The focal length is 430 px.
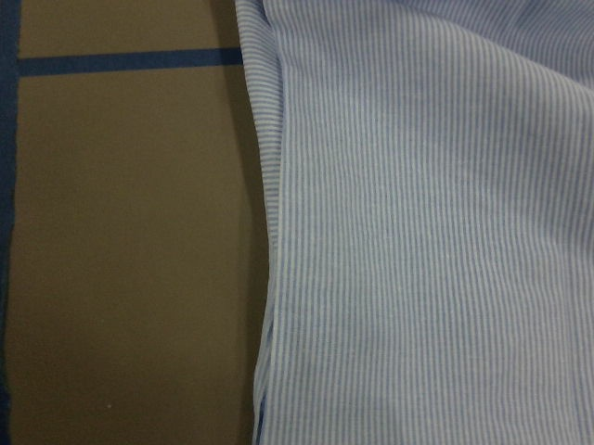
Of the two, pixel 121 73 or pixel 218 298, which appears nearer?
pixel 218 298

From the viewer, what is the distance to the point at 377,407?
0.169 metres

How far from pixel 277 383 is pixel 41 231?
0.378 feet

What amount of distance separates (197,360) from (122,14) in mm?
168

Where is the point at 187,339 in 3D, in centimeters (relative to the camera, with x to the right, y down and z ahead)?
(-4.5, 4.7, 17.5)

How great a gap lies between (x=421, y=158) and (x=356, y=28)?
0.065 metres

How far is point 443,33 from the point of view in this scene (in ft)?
0.621

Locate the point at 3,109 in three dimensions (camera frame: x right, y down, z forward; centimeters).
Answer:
(-13.1, -5.1, 19.2)

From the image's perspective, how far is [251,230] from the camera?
7.43 inches

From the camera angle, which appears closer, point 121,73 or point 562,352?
point 562,352

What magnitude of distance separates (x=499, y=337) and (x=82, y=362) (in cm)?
16.8

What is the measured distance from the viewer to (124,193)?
0.187 metres

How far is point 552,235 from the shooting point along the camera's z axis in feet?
0.626

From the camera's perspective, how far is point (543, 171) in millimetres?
189

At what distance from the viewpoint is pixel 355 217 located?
0.185 m

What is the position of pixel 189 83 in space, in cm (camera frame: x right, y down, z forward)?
(-5.1, -6.7, 20.5)

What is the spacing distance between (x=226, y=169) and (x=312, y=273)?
6.2 cm

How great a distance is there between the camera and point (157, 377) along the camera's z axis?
17.0cm

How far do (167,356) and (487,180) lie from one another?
0.156 meters

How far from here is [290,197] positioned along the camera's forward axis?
0.184 metres

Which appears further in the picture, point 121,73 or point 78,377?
point 121,73
